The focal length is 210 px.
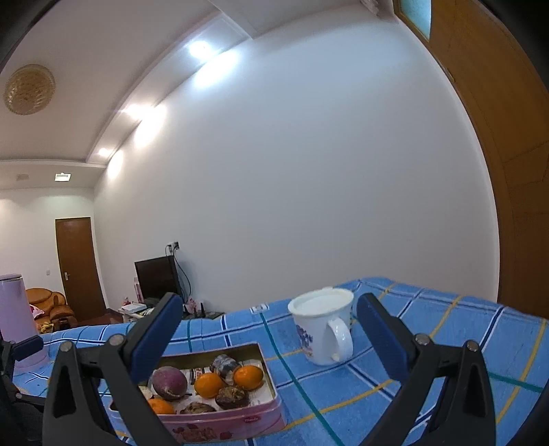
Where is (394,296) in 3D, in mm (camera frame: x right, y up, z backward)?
(224, -110, -315)

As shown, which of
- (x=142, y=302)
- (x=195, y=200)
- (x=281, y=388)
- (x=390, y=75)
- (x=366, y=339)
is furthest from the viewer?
(x=142, y=302)

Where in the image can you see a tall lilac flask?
(17, 319)

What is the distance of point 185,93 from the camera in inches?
68.29

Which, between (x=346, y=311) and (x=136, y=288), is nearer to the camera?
(x=346, y=311)

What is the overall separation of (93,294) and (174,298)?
4.791 m

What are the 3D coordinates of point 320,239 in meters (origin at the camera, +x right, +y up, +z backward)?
(0.306, -0.028, -1.209)

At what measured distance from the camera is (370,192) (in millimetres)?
1044

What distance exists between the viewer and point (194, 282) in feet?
5.816

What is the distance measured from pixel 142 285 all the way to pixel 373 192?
7.794 ft

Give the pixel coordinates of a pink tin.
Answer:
(219, 425)

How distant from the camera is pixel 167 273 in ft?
5.750

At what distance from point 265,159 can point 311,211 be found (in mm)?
472

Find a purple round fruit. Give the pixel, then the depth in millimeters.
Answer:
(170,378), 209 millimeters

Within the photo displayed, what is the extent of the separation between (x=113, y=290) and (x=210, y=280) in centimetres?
276.8

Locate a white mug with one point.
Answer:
(322, 329)

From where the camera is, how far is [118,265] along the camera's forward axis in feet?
8.895

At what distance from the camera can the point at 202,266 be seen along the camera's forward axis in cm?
170.2

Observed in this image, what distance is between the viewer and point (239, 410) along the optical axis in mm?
145

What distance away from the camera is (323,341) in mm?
255

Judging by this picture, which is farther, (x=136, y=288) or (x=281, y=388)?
(x=136, y=288)
